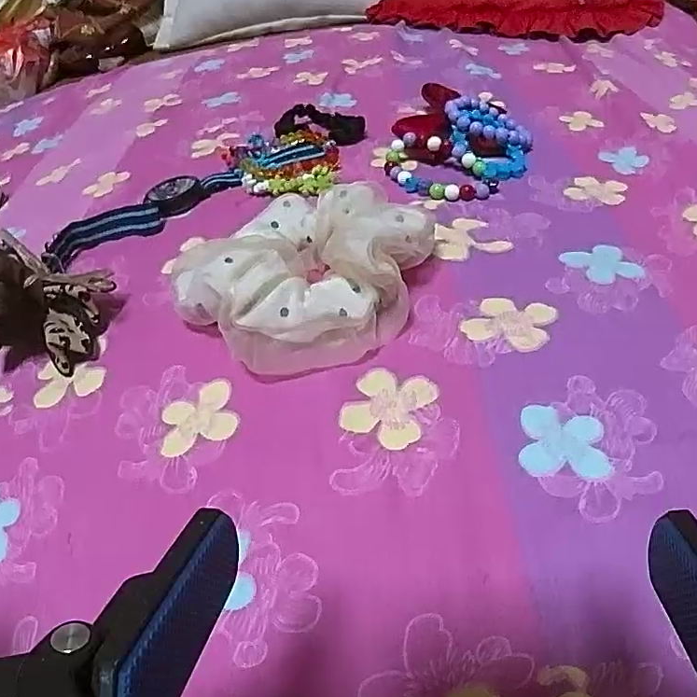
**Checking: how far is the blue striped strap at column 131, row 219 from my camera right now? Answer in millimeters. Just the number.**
330

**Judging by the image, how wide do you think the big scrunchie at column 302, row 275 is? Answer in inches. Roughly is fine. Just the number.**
5

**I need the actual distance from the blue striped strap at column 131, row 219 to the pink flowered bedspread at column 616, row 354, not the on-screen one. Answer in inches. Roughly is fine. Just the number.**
12

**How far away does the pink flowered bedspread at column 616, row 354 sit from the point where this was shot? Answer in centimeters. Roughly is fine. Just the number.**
26

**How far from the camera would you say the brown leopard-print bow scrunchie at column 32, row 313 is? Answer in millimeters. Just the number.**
260

